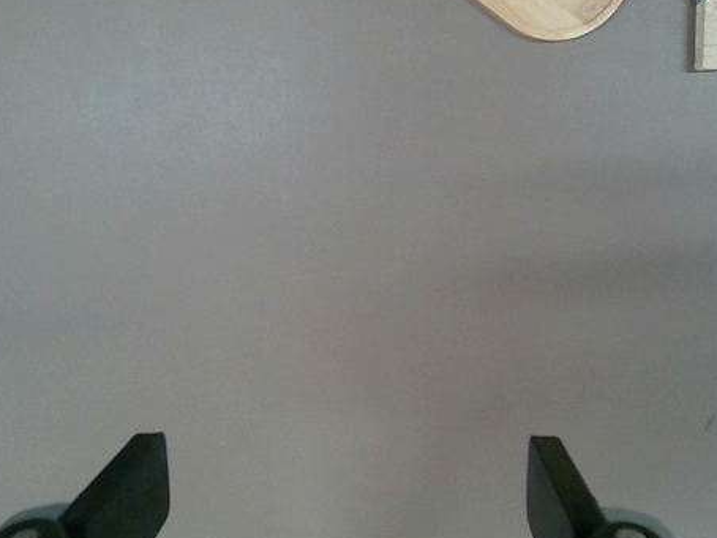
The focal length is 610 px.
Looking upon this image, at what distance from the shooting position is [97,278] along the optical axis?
0.638m

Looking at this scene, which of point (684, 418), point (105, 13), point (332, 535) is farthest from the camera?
point (332, 535)

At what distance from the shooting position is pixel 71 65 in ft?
1.940

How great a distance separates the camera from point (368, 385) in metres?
0.644

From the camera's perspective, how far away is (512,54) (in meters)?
0.561

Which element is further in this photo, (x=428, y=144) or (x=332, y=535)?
(x=332, y=535)

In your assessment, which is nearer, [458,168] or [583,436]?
[458,168]

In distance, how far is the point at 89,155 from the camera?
0.610m

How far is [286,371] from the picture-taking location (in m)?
0.646

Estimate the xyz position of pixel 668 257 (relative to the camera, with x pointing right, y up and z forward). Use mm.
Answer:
(308, 11, 593)

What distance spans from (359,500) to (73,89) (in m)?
0.515

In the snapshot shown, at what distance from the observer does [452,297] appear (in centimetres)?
61.7

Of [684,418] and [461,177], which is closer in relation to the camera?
[461,177]

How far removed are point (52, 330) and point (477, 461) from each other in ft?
1.532

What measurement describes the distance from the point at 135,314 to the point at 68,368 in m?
0.097

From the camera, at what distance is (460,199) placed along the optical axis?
0.594 metres

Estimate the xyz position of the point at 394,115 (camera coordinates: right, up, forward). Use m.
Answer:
(0.035, 0.147, 0.581)

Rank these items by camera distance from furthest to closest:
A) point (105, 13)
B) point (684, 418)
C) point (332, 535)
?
point (332, 535) → point (684, 418) → point (105, 13)

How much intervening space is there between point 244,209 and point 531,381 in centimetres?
34.1

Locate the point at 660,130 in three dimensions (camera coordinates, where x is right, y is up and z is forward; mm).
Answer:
(290, 133, 566)

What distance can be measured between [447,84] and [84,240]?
0.395 metres

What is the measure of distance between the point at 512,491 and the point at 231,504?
0.305 metres

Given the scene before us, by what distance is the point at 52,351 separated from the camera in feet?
2.161
